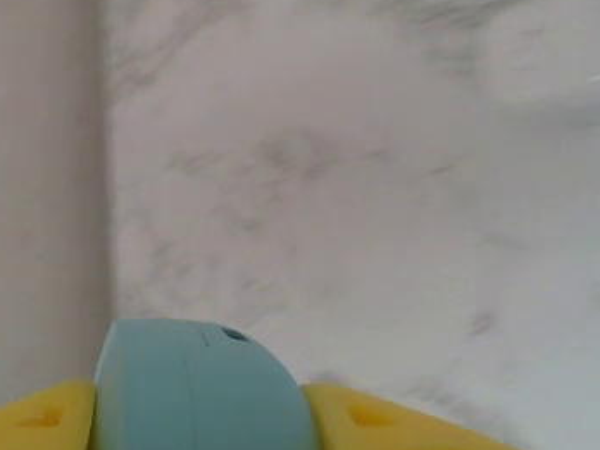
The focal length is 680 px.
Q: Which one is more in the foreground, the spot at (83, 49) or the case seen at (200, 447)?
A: That's the case seen at (200, 447).
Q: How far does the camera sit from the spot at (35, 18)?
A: About 71cm.
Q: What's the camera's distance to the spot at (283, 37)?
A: I'd say 43cm.
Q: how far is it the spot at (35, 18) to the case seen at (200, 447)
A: It's about 74cm.
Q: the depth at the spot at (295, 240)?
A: Close to 43cm.
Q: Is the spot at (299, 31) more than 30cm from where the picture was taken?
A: yes
